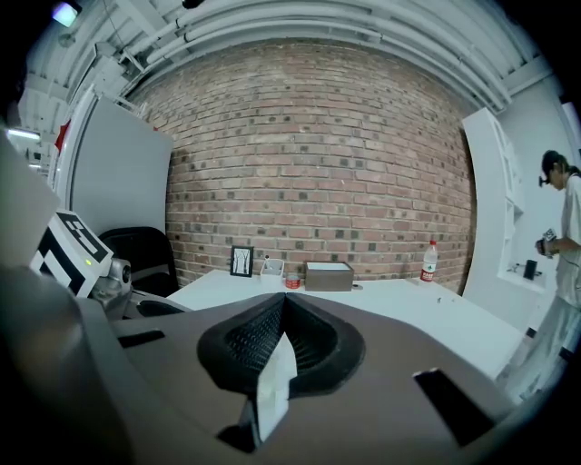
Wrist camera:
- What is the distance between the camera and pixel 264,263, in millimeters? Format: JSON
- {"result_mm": 618}
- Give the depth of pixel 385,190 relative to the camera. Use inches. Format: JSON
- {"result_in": 23.4}
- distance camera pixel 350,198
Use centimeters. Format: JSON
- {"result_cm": 61.2}
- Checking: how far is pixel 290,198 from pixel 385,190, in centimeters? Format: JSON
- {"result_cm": 48.2}
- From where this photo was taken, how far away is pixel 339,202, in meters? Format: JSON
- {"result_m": 0.617}
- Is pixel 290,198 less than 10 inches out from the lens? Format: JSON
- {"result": false}
